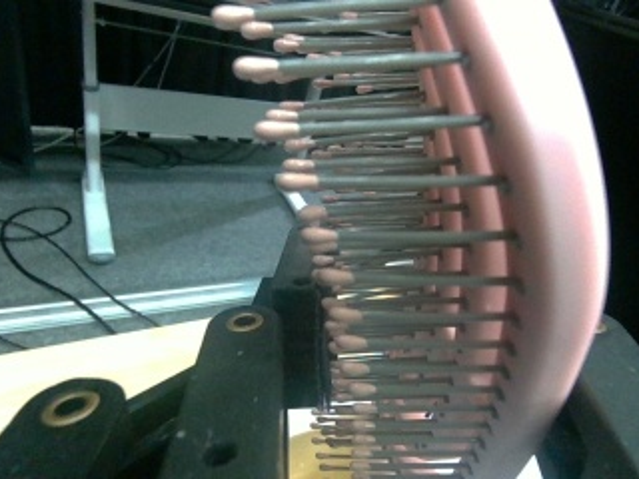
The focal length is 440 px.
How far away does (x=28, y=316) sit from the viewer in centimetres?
110.3

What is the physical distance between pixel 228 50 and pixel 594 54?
3.925ft

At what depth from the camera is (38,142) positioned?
65.70 inches

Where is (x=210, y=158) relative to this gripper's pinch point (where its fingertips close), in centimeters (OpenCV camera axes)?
(-50.1, -37.0, 187.1)

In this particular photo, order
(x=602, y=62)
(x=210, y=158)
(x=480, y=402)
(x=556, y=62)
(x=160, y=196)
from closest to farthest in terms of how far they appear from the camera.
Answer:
1. (x=556, y=62)
2. (x=480, y=402)
3. (x=602, y=62)
4. (x=160, y=196)
5. (x=210, y=158)

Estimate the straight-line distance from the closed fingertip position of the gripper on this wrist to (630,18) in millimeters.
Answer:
1321

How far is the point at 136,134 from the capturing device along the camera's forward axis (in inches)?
76.15

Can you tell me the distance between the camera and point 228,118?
1.615 metres

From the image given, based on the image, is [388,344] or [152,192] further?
[152,192]

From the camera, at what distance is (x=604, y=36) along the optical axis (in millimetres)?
1081

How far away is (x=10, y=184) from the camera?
149.8 cm

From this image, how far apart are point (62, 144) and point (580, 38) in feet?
5.985

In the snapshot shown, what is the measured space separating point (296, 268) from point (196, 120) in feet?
5.266

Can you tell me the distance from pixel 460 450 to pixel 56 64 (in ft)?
5.881

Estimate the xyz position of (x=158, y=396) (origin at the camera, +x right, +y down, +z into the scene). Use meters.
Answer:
(-0.025, 0.024, 0.068)

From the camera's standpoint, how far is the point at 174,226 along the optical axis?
4.995ft

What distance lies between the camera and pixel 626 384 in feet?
0.192

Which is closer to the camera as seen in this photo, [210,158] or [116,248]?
[116,248]

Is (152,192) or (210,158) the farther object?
(210,158)

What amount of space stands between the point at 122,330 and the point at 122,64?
92.7 centimetres

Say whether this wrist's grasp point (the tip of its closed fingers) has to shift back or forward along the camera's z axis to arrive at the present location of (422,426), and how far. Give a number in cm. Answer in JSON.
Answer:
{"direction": "back", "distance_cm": 3.6}

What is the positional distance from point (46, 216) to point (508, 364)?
63.58 inches

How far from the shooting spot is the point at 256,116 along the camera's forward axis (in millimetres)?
1648

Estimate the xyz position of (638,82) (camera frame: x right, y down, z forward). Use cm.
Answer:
(79.9, -39.4, 102.6)

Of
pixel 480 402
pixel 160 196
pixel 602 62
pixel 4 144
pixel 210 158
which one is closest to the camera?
pixel 480 402

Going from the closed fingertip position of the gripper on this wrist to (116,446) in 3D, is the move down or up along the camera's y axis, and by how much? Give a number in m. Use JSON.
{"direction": "down", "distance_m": 0.019}

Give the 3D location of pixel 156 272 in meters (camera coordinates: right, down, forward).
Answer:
(-0.481, 0.098, 1.325)
